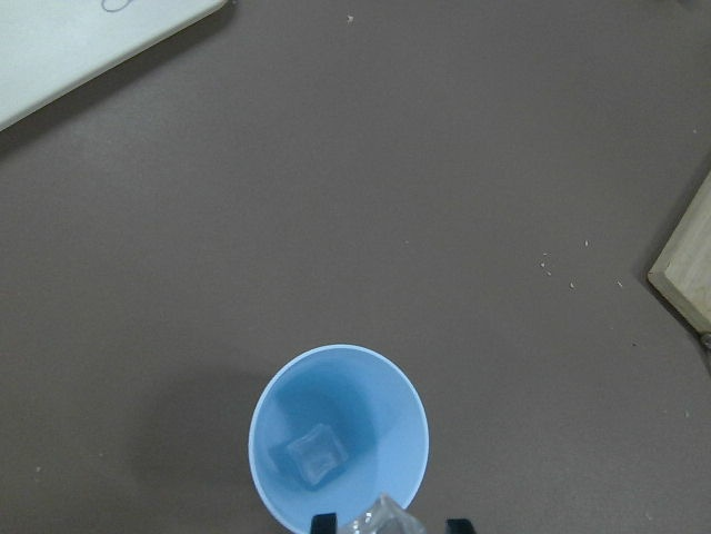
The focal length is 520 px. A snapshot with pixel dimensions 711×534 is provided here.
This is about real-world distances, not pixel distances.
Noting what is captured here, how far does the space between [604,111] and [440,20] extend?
15.5 cm

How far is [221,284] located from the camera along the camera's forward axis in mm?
296

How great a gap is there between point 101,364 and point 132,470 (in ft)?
0.183

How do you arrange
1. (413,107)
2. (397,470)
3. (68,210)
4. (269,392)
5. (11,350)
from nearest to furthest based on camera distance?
(269,392)
(397,470)
(11,350)
(68,210)
(413,107)

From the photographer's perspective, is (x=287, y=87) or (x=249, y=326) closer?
(x=249, y=326)

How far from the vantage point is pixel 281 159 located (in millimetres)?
328

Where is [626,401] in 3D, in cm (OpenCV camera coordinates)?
(18.5, 9.0, 35.4)

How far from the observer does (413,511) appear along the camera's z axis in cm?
29.2

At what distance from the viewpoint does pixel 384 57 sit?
1.227 ft

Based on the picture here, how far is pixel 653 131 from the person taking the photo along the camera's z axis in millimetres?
435

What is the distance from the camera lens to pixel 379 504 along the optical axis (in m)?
0.173

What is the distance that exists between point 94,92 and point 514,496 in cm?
34.8

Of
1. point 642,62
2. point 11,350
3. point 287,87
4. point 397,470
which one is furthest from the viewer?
point 642,62

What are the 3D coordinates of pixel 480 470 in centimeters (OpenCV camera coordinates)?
(7.5, 12.0, 31.1)

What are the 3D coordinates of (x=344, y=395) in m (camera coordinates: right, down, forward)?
(-0.006, 0.067, 0.274)

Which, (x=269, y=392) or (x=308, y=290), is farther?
(x=308, y=290)

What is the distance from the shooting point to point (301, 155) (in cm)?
33.3

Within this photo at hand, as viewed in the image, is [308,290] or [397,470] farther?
[308,290]

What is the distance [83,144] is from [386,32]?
0.729ft

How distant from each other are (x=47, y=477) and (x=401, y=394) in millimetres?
175

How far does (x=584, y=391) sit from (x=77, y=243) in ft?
1.071

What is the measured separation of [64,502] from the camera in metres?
0.247

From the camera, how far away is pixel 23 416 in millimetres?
251
